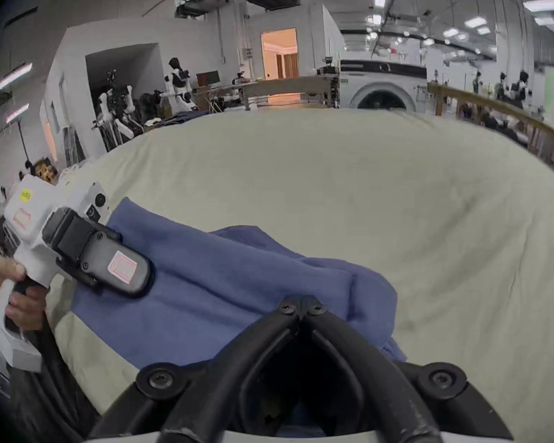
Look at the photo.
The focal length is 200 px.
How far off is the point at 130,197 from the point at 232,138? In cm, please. 30.4
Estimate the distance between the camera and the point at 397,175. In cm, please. 26.0
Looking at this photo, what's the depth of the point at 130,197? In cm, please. 31.9
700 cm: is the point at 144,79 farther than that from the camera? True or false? False.
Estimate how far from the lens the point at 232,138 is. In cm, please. 50.9
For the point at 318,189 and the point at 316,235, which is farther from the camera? point at 318,189
